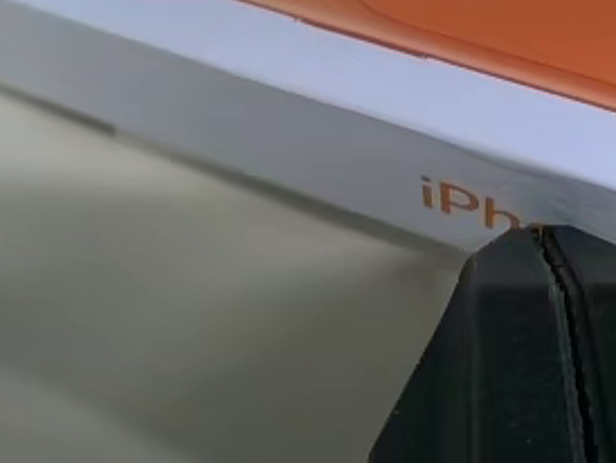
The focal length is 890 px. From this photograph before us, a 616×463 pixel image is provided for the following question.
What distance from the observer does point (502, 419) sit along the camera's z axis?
0.06m

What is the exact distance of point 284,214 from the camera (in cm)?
12.8

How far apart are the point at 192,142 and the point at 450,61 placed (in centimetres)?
3.9

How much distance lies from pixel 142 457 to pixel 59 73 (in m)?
0.05

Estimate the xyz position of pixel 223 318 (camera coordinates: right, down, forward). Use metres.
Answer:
(-0.011, 0.011, 0.120)

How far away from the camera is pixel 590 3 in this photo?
0.313ft

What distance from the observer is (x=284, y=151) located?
108 millimetres

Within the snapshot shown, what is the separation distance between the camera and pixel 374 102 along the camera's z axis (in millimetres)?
93

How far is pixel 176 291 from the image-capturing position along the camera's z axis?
0.12 meters

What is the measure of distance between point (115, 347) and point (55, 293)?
0.01m

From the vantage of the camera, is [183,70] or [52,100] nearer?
[183,70]

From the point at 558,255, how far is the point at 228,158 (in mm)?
50

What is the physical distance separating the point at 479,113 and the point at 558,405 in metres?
0.04

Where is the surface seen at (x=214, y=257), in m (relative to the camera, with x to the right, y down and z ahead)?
(-0.012, 0.003, 0.126)

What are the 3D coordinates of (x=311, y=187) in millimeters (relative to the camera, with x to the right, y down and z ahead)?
(1, -6, 112)

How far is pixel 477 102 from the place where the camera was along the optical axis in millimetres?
91

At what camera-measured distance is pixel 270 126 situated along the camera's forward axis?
10.4 cm

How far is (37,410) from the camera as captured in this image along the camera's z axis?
11.7 centimetres

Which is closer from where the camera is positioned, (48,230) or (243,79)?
(243,79)
